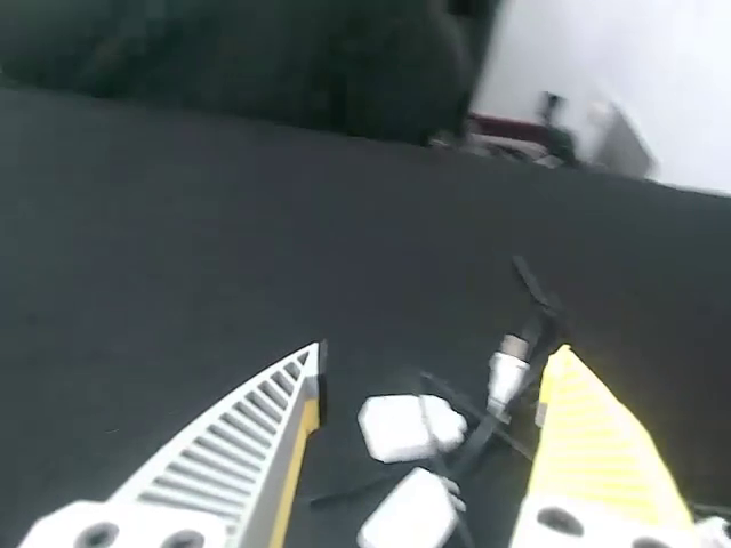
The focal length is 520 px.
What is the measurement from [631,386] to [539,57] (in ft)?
4.318

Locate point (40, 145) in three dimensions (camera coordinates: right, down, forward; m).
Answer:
(-0.247, -0.097, 0.412)

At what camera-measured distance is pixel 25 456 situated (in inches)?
10.52

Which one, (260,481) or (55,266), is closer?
(260,481)

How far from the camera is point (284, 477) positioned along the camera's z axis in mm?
97

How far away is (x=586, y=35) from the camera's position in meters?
1.271

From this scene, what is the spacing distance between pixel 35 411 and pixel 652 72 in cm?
122.5

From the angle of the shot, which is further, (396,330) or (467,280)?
(467,280)

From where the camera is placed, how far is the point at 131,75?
47.5 cm

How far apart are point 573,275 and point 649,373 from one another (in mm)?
86

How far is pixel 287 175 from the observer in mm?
427

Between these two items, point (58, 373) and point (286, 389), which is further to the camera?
point (58, 373)

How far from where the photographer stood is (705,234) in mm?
446

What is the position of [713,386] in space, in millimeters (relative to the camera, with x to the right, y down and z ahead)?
(241, 80, 348)

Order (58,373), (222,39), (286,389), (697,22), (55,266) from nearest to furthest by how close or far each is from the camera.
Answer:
(286,389)
(58,373)
(55,266)
(222,39)
(697,22)

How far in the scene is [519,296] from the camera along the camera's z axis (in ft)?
1.234

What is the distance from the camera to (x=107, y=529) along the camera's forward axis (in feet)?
0.234

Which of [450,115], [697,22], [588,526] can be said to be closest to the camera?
[588,526]

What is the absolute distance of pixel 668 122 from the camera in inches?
40.80

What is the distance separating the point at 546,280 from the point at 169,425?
0.277 m

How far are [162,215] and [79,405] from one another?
149 millimetres

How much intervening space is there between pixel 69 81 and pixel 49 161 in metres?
0.119

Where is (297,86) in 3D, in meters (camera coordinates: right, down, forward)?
(-0.052, -0.169, 0.486)
